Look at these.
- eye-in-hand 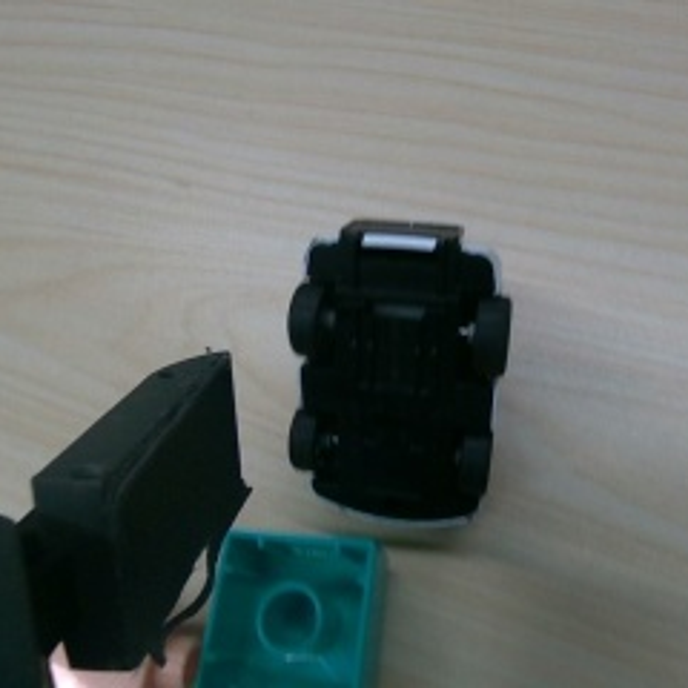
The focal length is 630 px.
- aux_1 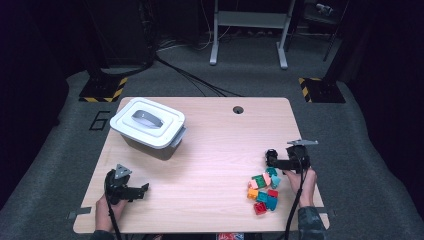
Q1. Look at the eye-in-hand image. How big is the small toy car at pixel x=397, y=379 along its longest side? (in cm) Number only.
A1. 6.5

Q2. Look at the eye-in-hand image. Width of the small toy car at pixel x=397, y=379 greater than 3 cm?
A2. yes

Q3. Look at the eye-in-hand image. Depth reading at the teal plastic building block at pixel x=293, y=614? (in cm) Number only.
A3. 12.6

